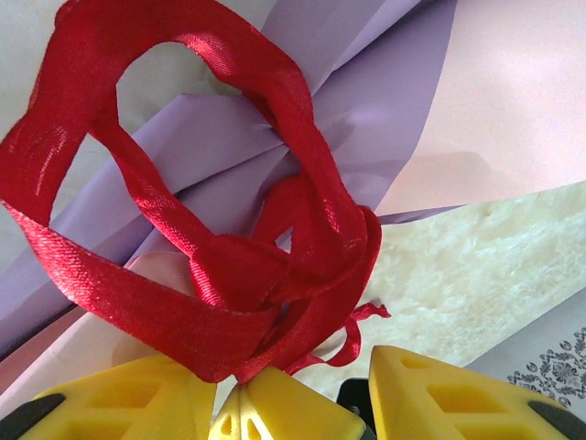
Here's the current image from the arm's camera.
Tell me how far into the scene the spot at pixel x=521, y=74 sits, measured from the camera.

The spot at pixel x=521, y=74 sits about 0.092 m away.

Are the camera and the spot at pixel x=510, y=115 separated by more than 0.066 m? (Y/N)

Y

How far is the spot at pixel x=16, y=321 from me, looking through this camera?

Roughly 0.092 m.

